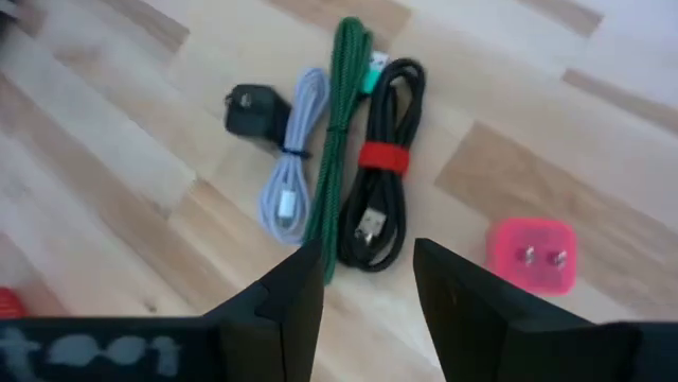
<question>To bring the small black charger at pixel [253, 110] toward the pink cube plug at pixel [532, 255], should the gripper drag it rightward in the image?</question>
<answer>yes</answer>
<question>If the image were mirrored left-to-right, which side would the pink cube plug at pixel [532, 255] be on relative to the small black charger at pixel [253, 110], left or right?</question>
<answer>left</answer>
